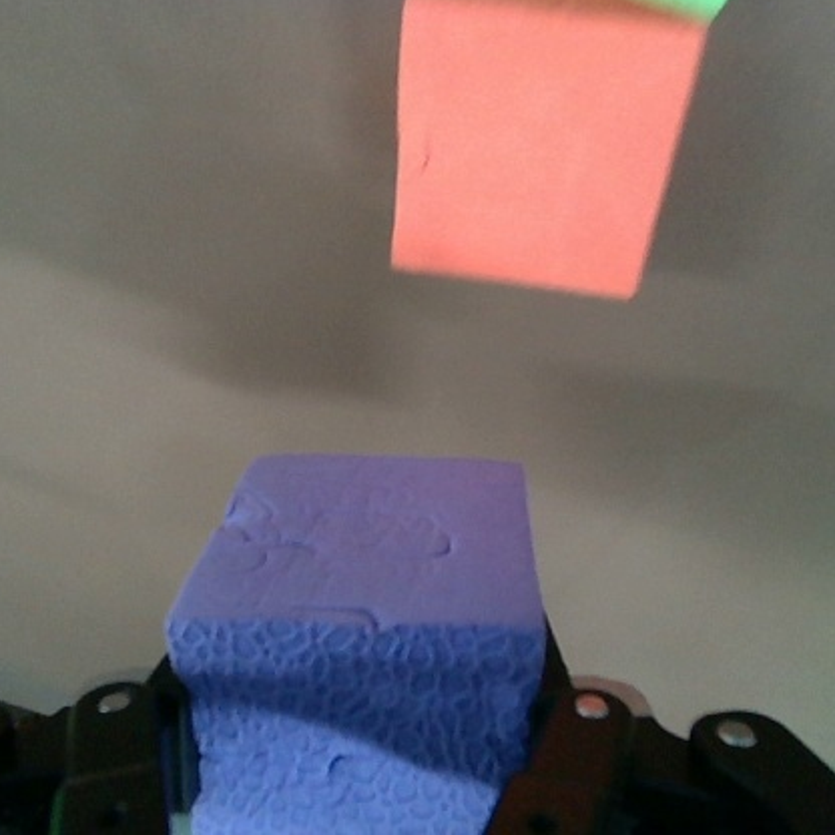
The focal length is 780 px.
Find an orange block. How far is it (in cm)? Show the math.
Location: (544, 83)
Opposite edges: (399, 94), (669, 166)
Span in pixels = sqrt((669 - 399)^2 + (166 - 94)^2) = 279 px
True span ≈ 5.8 cm
Depth = focal length * true span / span in pixels = 780 * 5.8 / 279 = 16.2 cm
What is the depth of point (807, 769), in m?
0.100
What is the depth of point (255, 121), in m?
0.232
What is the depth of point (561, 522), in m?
0.320
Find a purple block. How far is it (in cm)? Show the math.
Location: (358, 629)
Opposite edges: (169, 645), (545, 643)
Span in pixels = sqrt((545 - 169)^2 + (645 - 643)^2) = 376 px
True span ≈ 5.6 cm
Depth = focal length * true span / span in pixels = 780 * 5.6 / 376 = 11.6 cm
